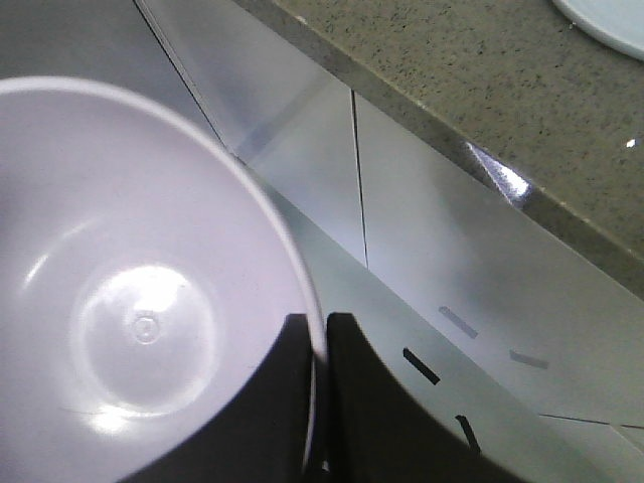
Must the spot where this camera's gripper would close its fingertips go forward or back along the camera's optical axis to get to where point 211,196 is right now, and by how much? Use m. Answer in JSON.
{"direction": "forward", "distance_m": 0.020}

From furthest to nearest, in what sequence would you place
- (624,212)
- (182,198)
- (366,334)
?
(366,334), (624,212), (182,198)

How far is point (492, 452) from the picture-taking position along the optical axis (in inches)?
39.63

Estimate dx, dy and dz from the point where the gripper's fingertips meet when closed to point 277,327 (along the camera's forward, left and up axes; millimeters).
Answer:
(26, 13, 1)

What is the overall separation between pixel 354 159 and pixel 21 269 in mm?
434

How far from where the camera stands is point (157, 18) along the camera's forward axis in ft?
2.328

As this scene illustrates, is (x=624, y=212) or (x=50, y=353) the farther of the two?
(x=624, y=212)

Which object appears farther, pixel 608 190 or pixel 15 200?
pixel 608 190

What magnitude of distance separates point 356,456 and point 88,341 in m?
0.131

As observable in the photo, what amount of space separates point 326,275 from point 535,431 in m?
0.533

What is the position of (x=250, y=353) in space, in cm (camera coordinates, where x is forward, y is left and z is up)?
(15.5, 2.2, -3.9)

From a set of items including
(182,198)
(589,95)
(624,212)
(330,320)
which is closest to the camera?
(330,320)

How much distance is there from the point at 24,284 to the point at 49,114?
6.8 cm

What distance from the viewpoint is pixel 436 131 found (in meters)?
0.339

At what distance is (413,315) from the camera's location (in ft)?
3.656

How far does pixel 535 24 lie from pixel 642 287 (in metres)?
0.183

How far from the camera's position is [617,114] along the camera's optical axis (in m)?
0.312

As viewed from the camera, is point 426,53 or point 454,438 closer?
point 454,438

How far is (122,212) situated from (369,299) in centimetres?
100.6

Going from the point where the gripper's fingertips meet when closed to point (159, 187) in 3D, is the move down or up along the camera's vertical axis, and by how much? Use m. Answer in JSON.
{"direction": "up", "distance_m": 0.042}

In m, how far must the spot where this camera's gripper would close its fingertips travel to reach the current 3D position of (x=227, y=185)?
0.049

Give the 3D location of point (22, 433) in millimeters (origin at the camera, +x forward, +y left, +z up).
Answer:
(155, 91, -63)

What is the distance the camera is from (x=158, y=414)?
16.2 centimetres

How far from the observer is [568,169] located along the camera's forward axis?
0.997 ft

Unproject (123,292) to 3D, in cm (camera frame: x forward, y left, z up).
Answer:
(16.7, 6.5, -2.2)

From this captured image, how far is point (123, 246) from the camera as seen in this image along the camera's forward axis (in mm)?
164

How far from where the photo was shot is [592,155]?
1.001 ft
